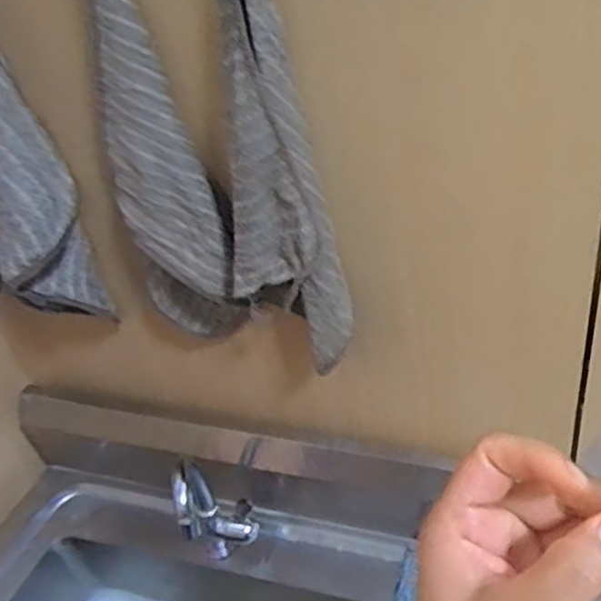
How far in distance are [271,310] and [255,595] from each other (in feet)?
1.35

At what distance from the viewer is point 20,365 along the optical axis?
871 mm

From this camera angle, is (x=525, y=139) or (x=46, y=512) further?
(x=46, y=512)

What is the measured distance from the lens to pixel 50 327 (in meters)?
0.83

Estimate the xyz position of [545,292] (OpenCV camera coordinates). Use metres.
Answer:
(0.203, -0.007, 0.535)

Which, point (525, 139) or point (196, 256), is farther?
point (196, 256)

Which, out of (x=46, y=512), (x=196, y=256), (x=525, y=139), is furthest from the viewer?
(x=46, y=512)

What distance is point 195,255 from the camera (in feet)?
1.95

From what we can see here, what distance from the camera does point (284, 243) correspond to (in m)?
0.55

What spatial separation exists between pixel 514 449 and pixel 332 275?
35.0 cm

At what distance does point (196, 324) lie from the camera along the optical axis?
0.70m

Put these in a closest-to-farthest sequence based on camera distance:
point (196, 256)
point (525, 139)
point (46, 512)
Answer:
point (525, 139) → point (196, 256) → point (46, 512)

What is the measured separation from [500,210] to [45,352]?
56.8 centimetres

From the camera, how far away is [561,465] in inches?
8.51

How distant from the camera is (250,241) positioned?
553mm

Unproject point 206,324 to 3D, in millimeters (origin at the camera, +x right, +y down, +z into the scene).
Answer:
(-86, 25, 710)

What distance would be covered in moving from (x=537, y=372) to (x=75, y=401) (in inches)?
21.57

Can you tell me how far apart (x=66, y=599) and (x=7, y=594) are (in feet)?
0.29

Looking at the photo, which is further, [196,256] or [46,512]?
[46,512]

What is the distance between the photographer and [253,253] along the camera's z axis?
22.01 inches

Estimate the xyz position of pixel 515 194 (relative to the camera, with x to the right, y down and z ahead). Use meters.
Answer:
(0.165, -0.081, 0.504)

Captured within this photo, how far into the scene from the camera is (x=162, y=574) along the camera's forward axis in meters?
0.86

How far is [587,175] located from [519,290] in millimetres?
120
